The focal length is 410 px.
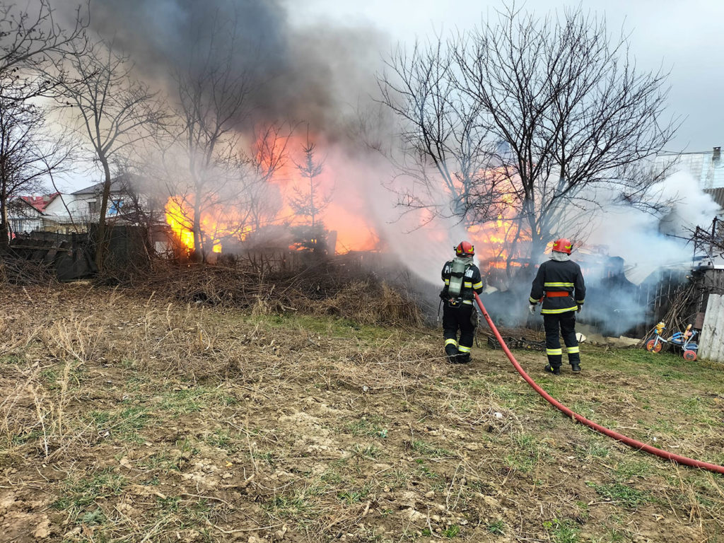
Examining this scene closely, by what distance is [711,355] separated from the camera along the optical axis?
600cm

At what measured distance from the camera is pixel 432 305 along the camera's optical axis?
8.38m

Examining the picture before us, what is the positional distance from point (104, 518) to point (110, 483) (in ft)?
0.91

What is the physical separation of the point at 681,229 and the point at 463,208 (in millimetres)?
6170

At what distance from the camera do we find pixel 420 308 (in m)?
8.22

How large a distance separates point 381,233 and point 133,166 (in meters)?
7.14

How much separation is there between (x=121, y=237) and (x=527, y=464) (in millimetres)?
11680

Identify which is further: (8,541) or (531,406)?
(531,406)

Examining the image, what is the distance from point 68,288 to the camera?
958 cm

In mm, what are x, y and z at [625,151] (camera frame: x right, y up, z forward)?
(4389, 1997, 6781)

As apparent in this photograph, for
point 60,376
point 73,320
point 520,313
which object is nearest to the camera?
point 60,376

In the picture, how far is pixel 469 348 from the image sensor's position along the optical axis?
5.11 m

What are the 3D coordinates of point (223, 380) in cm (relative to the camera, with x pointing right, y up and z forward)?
(-129, -100, 377)

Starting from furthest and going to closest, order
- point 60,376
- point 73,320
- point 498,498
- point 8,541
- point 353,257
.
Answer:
point 353,257, point 73,320, point 60,376, point 498,498, point 8,541

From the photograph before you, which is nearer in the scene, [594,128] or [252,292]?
[594,128]

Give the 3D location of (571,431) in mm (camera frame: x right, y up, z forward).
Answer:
(1604, -1225, 3113)

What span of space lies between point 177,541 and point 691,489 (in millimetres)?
2630

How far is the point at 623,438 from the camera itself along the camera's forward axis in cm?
291

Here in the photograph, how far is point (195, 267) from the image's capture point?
9.85 m

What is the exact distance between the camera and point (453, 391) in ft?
12.5

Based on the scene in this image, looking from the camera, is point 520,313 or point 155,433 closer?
point 155,433

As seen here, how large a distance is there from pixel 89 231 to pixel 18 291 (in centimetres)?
271

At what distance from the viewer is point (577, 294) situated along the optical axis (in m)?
5.07
